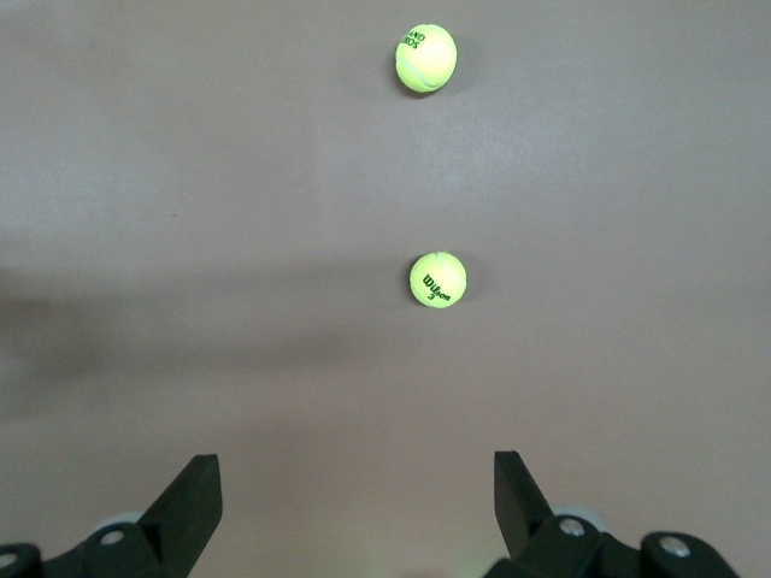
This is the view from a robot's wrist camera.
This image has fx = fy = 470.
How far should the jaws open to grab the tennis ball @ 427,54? 2.6 in
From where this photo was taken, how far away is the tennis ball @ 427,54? Somewhere near 19.4 in.
